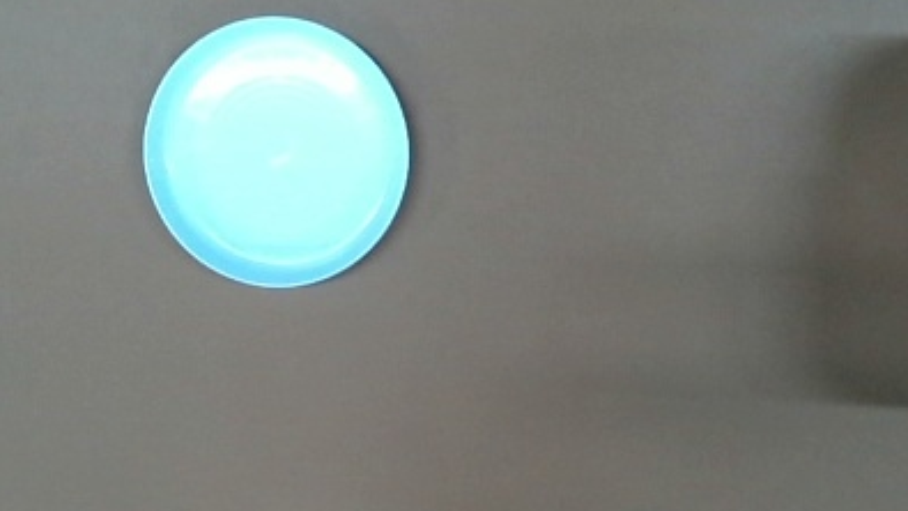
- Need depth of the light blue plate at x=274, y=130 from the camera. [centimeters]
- 62.1 cm
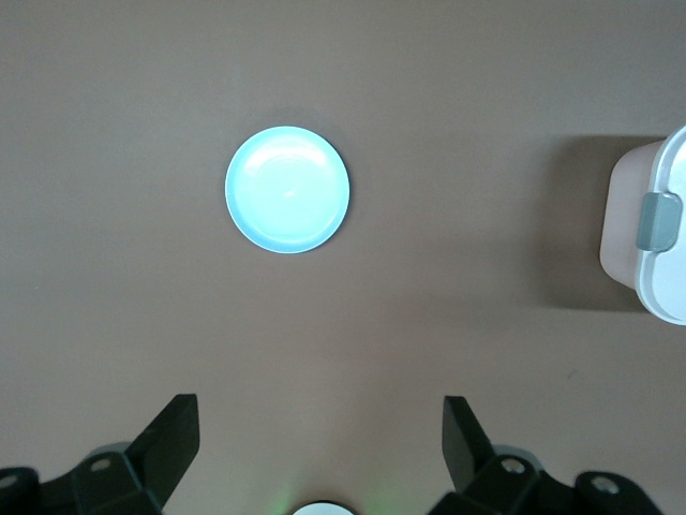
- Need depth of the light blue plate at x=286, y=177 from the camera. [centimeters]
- 61.7 cm
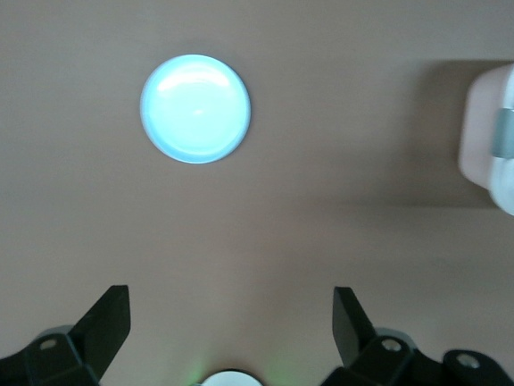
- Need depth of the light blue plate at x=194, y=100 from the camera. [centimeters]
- 60.2 cm
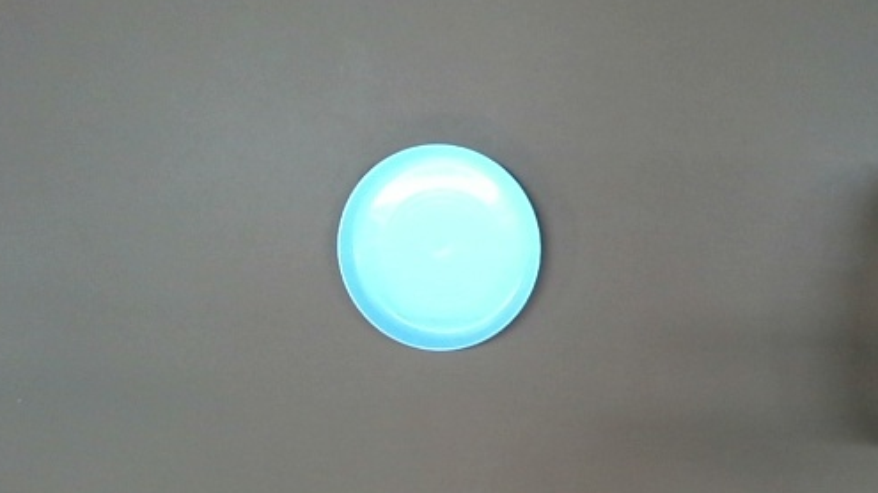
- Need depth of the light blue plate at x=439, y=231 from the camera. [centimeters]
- 62.7 cm
